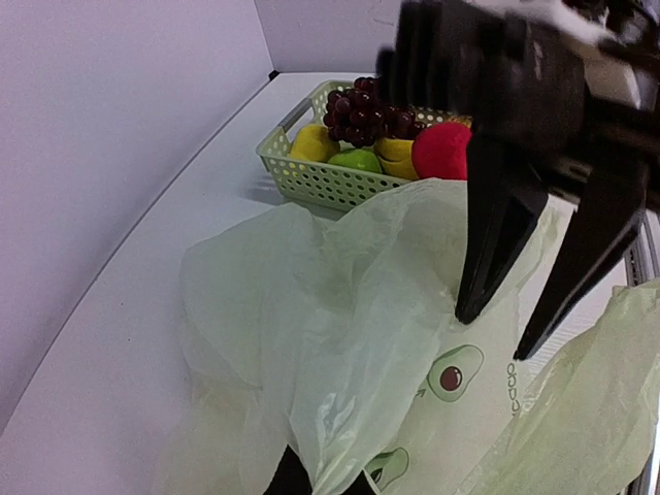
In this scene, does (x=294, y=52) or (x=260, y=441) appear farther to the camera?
(x=294, y=52)

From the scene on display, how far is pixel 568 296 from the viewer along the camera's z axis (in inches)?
4.06

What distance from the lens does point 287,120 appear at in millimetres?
474

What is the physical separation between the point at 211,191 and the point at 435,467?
0.488m

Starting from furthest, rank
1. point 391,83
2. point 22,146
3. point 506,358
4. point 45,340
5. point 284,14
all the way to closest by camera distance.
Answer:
point 284,14 > point 45,340 > point 22,146 > point 506,358 > point 391,83

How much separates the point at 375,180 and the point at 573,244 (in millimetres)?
284

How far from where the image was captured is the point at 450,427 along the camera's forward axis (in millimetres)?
262

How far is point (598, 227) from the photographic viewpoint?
91 mm

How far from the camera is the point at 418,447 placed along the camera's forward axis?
259 millimetres

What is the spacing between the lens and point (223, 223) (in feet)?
1.612

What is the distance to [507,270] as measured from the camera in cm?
15.5

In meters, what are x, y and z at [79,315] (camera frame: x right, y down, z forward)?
(-0.361, 0.110, 0.436)

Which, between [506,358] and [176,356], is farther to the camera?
[176,356]

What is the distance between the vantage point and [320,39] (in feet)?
2.365

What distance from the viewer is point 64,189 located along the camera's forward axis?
428mm

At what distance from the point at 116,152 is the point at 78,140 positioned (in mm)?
75

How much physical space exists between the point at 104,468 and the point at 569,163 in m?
0.474

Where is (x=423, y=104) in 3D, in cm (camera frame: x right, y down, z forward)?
(2.0, -2.6, 6.1)

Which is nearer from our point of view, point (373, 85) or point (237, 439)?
point (237, 439)

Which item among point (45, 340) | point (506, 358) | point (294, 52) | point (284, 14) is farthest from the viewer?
point (294, 52)

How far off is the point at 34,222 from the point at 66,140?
0.129 metres

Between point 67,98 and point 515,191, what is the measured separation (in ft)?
1.821

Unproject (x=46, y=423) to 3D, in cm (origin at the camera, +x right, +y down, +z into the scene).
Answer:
(-36.6, 24.4, 32.7)
